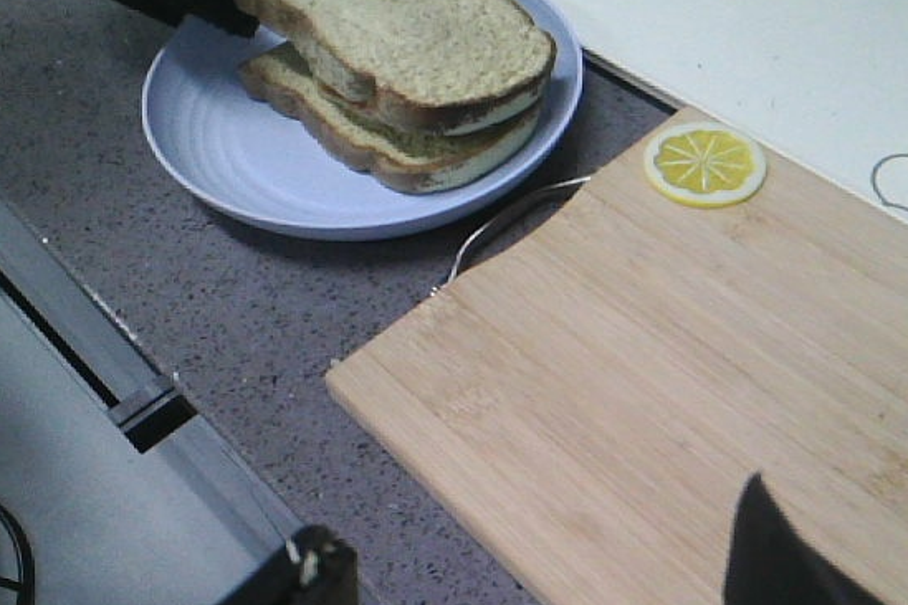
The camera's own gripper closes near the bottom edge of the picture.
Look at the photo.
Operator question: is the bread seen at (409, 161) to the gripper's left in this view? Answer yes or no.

Yes

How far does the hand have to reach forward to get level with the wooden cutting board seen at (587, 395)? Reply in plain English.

20.0 cm in the pointing direction.

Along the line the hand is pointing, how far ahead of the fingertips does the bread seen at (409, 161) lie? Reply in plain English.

Roughly 30.4 cm.

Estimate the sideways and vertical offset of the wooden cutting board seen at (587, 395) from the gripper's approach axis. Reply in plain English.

It's 2.3 cm to the right and 5.8 cm down.

